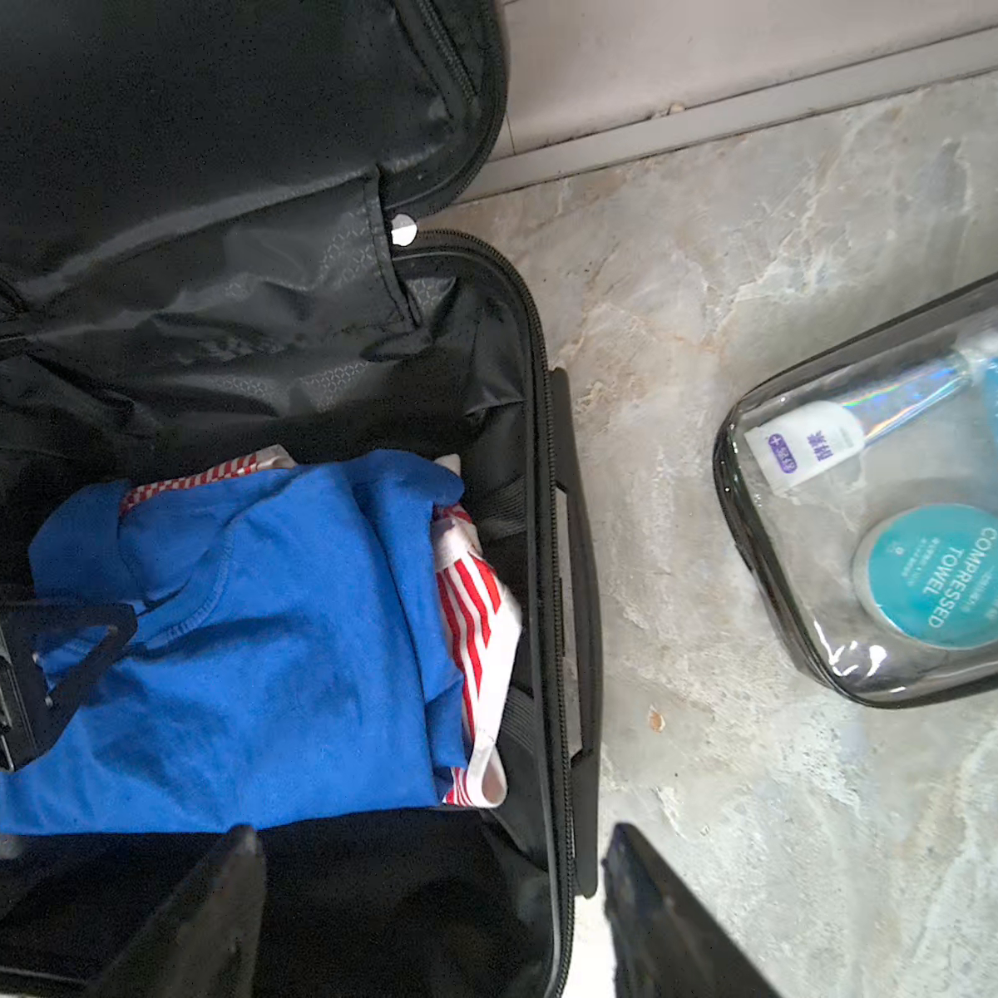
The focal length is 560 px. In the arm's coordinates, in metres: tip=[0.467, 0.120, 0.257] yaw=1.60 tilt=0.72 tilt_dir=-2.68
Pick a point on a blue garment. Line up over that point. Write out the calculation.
Blue garment: pixel (274, 708)
Going straight down, the gripper lands at: (533, 732)
Offset right in the picture ≈ -0.137 m
Offset up in the picture ≈ 0.002 m
Picture right, in the arm's axes = (cos(yaw), sin(yaw)) = (cos(1.60), sin(1.60)) = (-0.029, 1.000)
Picture up, in the arm's axes = (-sin(yaw), cos(yaw)) = (-1.000, -0.029)
Move = offset right × picture right + offset up × picture up = -0.137 × (-0.029, 1.000) + 0.002 × (-1.000, -0.029) = (0.002, -0.137) m
Target = tip + move = (0.467, 0.120) + (0.002, -0.137) = (0.469, -0.017) m
Distance to move = √(0.002² + (-0.137)²) = 0.137 m
Already lined up (within 0.02 m)? 0.137 ≥ 0.02, so no
